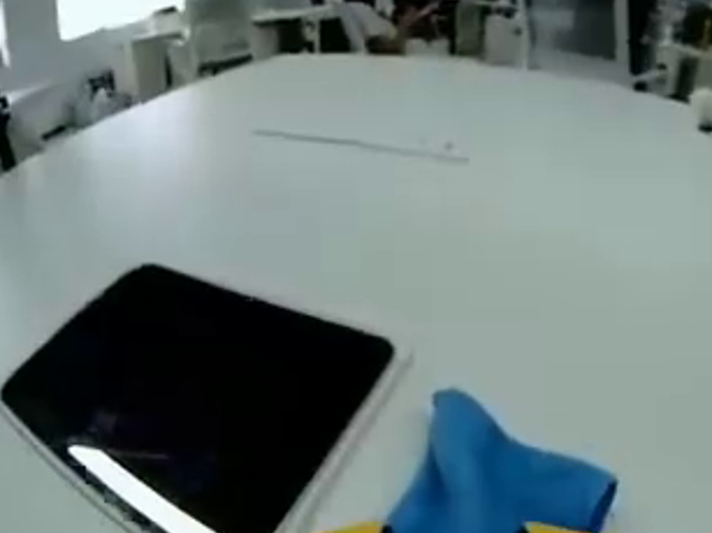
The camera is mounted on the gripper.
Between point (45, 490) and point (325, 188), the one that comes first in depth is point (45, 490).
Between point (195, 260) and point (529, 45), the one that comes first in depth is point (195, 260).
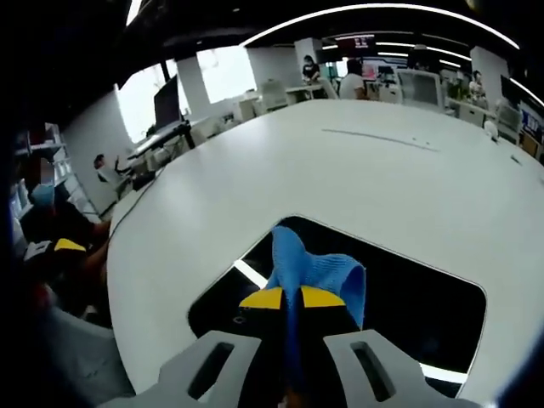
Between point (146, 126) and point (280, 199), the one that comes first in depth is point (280, 199).
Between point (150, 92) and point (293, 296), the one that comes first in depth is point (293, 296).
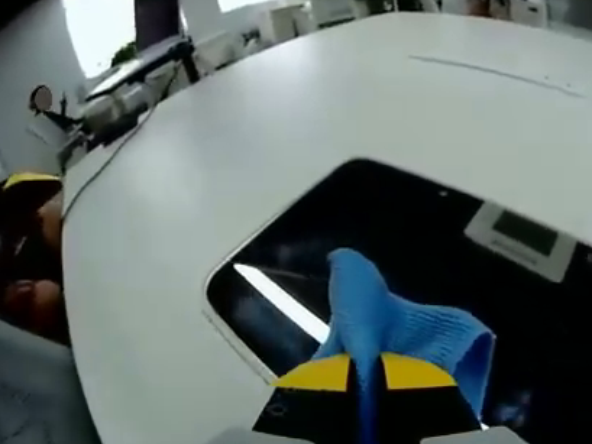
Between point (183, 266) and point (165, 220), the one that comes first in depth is point (183, 266).
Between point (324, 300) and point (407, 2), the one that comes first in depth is point (324, 300).
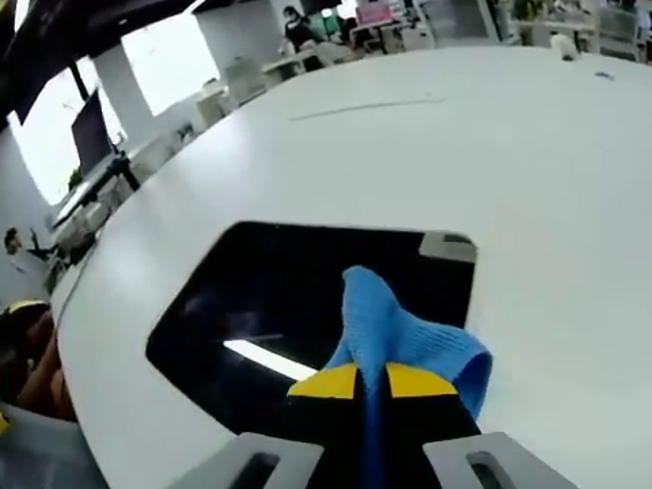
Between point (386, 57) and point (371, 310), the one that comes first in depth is point (371, 310).
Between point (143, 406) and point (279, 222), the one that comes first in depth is point (143, 406).
